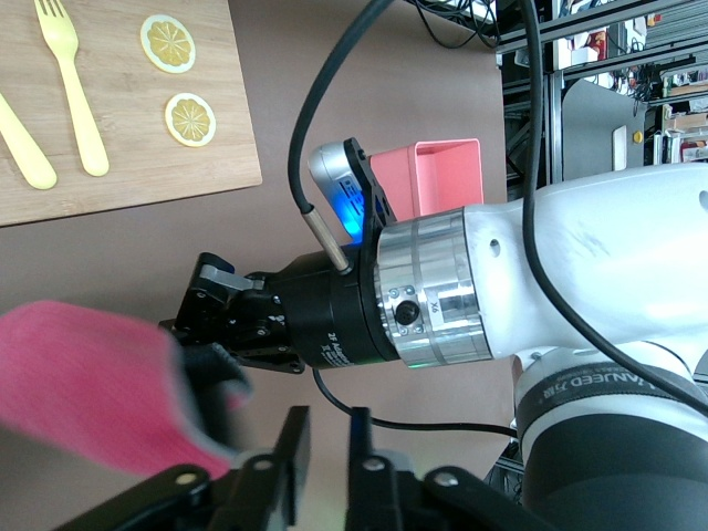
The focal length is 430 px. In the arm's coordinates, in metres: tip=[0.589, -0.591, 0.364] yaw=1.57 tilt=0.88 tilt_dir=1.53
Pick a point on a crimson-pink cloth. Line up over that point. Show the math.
Crimson-pink cloth: at (94, 382)
Where the gripper would land: (189, 373)
Offset right in the image ≈ -0.036 m
Offset up in the image ≈ -0.001 m
Image right, in the arm's axes = (cos(yaw), sin(yaw)) = (cos(1.57), sin(1.57)) = (0.001, 1.000)
Image up, in the arm's axes = (-sin(yaw), cos(yaw)) = (-1.000, 0.001)
Move = offset right × image right + offset up × image up = -0.036 × (0.001, 1.000) + (-0.001) × (-1.000, 0.001) = (0.001, -0.036) m
Goal = tip + move = (0.589, -0.591) + (0.001, -0.036) = (0.590, -0.627) m
Length of the move = √(0.001² + (-0.036)²) = 0.036 m
Lined up already (within 0.02 m)? 0.036 ≥ 0.02, so no
